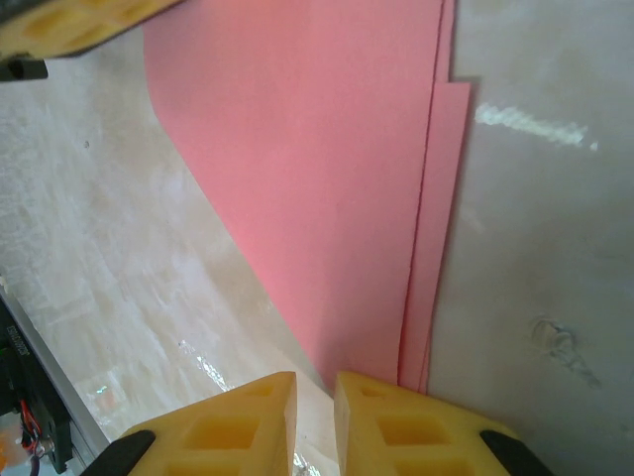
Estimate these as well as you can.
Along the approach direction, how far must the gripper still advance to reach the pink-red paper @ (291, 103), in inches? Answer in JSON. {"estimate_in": 0.8}
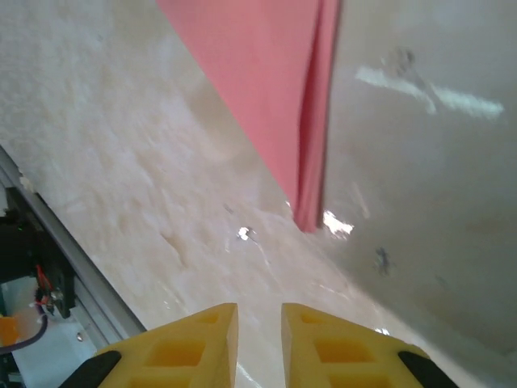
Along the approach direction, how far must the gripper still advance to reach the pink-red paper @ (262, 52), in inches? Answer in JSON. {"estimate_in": 2.0}
